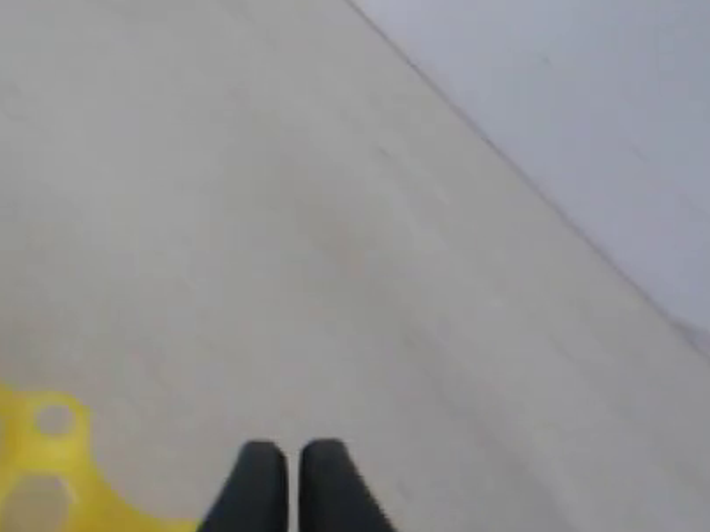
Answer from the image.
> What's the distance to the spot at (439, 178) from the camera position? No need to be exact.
16 inches
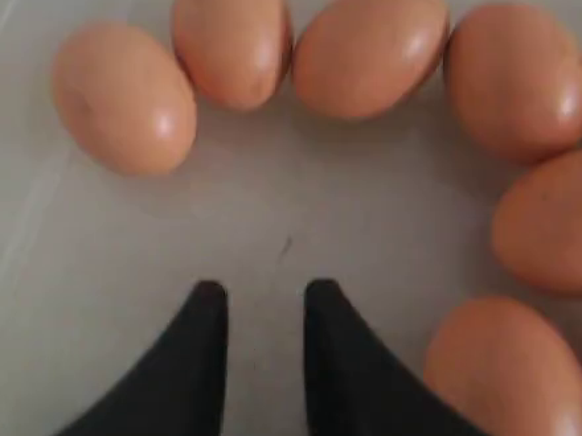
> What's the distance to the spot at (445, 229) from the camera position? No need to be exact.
9 inches
